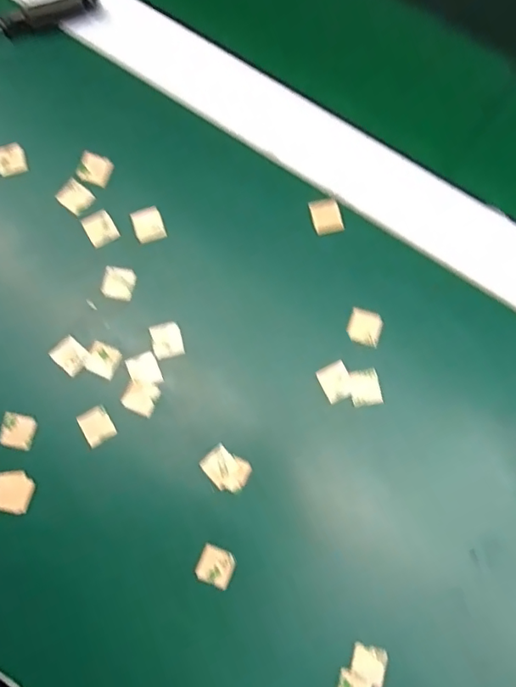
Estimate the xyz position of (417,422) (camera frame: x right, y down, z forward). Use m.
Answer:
(0.106, 0.053, 0.353)

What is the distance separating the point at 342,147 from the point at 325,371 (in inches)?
5.11

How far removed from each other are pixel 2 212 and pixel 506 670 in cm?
39.5

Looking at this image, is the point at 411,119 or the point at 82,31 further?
the point at 411,119

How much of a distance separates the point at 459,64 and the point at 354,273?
0.153 metres

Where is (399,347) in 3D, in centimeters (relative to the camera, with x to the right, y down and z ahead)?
(9.2, 0.2, 34.6)

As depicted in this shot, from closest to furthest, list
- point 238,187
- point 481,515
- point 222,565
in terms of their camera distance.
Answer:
point 222,565, point 238,187, point 481,515

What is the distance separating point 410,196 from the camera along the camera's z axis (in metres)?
0.295

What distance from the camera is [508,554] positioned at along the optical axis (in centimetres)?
32.9

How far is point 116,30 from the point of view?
0.323 m

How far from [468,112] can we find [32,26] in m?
0.283

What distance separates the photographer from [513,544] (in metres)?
0.330

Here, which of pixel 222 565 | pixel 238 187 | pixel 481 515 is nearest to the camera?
pixel 222 565

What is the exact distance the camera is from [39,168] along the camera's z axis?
12.24 inches

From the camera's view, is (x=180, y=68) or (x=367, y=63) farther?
(x=367, y=63)

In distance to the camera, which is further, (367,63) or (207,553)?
(367,63)

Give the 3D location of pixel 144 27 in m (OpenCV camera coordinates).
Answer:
(-0.068, -0.191, 0.321)

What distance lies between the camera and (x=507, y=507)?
0.334 metres

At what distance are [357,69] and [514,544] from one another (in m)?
0.323

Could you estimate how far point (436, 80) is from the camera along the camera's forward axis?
0.350m

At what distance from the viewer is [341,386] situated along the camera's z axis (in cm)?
27.7

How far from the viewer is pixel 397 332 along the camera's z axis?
34.2cm

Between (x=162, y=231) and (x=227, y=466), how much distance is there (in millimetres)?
134
